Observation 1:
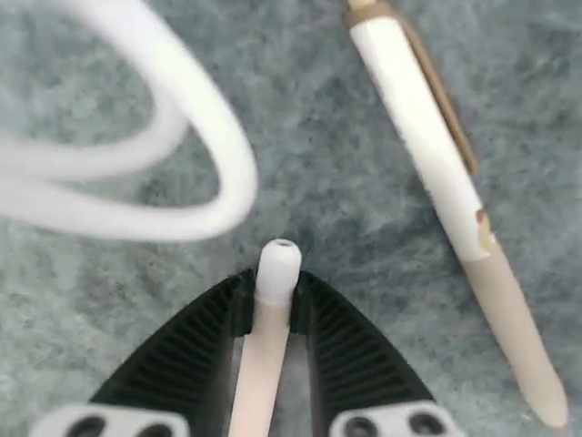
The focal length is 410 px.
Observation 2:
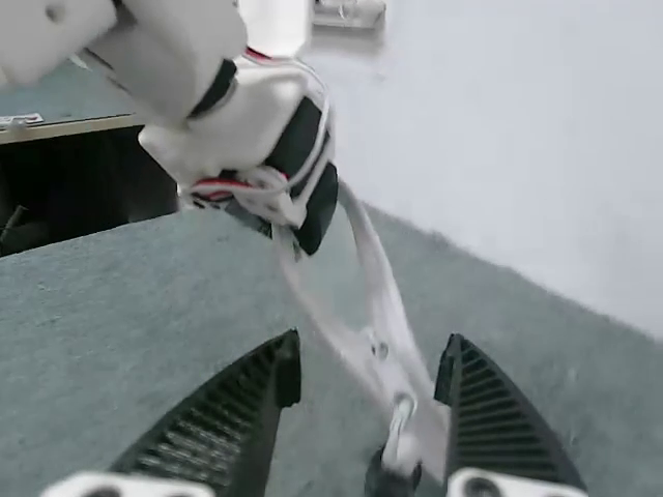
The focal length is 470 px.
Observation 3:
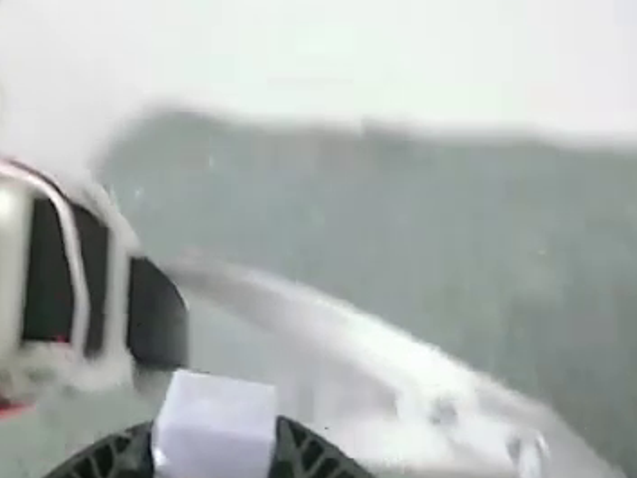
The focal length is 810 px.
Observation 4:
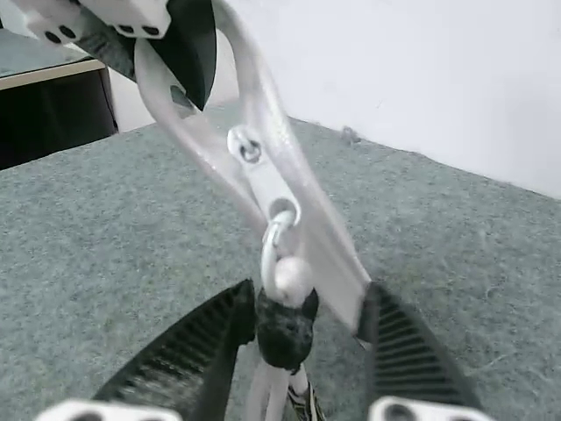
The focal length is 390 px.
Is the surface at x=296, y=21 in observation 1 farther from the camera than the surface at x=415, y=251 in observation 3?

Nope.

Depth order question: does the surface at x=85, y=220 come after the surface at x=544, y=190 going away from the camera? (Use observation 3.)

Nope.

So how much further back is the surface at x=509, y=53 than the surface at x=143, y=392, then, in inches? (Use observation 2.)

4.5

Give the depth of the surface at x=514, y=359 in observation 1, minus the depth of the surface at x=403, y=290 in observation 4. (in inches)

-7.2

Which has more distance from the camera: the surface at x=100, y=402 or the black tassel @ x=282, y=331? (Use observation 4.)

black tassel @ x=282, y=331

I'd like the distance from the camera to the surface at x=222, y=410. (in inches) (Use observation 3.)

4.7

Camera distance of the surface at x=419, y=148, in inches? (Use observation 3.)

22.3

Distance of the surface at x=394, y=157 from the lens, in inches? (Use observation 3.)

22.4

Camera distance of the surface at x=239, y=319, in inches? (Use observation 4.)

4.4

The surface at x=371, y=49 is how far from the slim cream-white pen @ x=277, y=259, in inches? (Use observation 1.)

2.2

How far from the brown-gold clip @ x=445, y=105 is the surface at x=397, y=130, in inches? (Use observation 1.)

0.5

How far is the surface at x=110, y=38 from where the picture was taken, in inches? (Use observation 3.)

28.5

